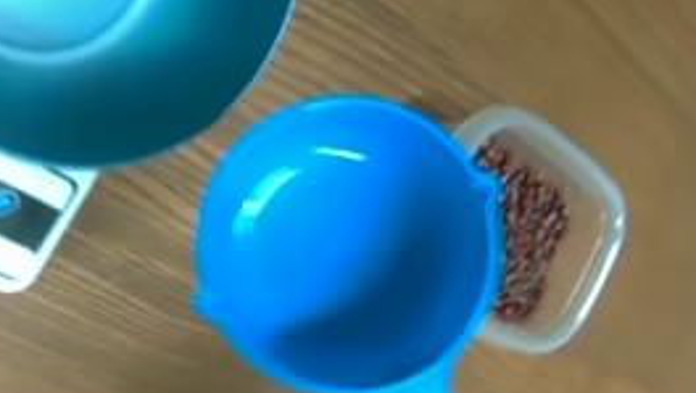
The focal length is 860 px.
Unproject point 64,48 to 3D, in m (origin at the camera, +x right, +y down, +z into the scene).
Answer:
(-0.119, -0.062, 0.346)

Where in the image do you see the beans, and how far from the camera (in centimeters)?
(523, 220), 54.6 centimeters

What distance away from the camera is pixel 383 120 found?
0.883 feet

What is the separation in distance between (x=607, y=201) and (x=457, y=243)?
30.2 centimetres

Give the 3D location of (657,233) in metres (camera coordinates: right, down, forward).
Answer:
(0.238, 0.030, 0.714)

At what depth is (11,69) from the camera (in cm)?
32.9

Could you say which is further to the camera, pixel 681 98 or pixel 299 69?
pixel 681 98

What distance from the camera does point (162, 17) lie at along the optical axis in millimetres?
359

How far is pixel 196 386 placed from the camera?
0.476 metres

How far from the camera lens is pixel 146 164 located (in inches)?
16.79

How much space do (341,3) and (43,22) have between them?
0.185 m

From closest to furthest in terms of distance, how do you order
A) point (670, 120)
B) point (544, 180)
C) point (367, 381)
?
1. point (367, 381)
2. point (544, 180)
3. point (670, 120)

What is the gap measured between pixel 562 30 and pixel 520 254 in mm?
155

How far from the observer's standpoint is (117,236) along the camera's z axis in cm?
42.5

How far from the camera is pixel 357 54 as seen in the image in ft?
1.614

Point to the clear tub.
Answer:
[560, 317]

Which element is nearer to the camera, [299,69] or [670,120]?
[299,69]

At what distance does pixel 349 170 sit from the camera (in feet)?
0.919

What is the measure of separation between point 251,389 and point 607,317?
1.070ft
